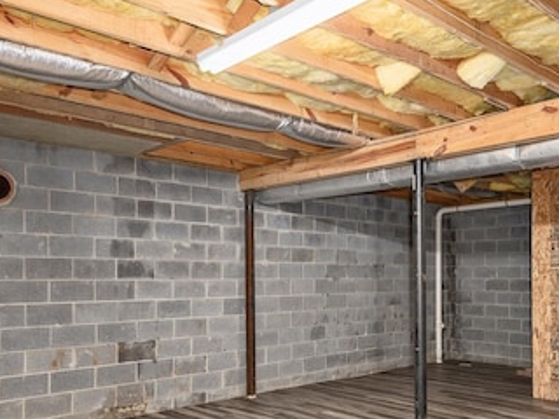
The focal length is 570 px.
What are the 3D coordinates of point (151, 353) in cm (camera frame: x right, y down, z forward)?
(-112, 128, 494)

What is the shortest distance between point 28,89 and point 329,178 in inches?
100

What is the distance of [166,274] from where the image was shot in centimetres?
513

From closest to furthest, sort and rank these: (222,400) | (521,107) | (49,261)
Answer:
(521,107), (49,261), (222,400)

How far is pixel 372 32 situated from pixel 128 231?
3.01m

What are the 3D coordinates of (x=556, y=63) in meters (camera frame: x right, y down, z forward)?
(1.49, -0.77, 3.05)

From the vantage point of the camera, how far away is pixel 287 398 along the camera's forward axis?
210 inches

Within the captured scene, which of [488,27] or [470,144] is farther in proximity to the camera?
[470,144]

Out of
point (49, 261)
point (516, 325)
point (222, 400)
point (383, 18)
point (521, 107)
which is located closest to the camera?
point (383, 18)

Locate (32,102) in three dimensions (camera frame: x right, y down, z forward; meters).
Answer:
(-1.41, -0.60, 3.47)

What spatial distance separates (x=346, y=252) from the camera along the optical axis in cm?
665

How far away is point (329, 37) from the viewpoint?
2.82m

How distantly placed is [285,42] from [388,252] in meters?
4.73

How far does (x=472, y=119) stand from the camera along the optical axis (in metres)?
3.85

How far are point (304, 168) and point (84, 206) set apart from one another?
73.4 inches

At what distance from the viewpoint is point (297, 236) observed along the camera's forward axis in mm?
6193

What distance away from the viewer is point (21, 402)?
4.22m

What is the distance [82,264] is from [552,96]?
367cm

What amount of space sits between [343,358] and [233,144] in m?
3.20

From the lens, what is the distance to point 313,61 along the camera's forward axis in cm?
295

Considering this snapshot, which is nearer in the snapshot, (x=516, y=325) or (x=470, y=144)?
(x=470, y=144)

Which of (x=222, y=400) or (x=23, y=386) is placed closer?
(x=23, y=386)

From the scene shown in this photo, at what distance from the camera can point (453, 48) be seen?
288 cm
